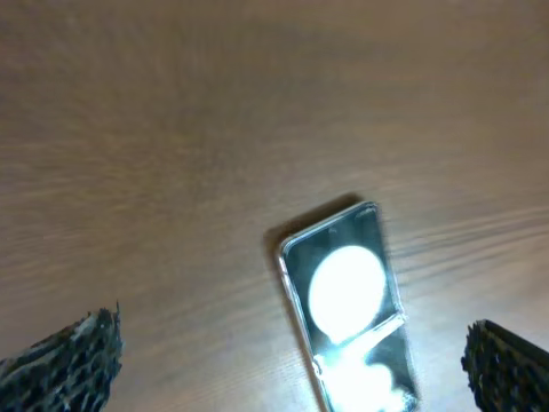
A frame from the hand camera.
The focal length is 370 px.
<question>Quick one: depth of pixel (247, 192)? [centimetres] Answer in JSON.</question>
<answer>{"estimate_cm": 19.7}</answer>
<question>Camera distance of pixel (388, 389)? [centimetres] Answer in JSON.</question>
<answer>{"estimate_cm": 24.8}</answer>
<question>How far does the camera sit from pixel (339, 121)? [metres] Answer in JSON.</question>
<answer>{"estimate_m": 0.219}</answer>
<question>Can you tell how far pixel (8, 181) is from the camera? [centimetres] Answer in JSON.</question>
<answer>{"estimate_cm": 15.2}</answer>
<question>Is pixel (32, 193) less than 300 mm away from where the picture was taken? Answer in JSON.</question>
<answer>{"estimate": true}</answer>
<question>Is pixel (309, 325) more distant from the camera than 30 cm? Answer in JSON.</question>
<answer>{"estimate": false}</answer>
